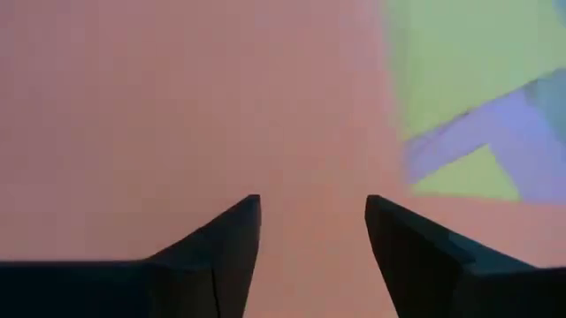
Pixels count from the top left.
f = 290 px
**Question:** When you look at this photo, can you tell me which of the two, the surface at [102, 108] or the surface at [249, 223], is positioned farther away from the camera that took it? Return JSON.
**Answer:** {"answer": "surface at [102, 108]"}

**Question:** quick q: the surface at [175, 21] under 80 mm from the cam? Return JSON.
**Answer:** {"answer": false}

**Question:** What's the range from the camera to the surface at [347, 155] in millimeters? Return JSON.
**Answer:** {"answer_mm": 204}

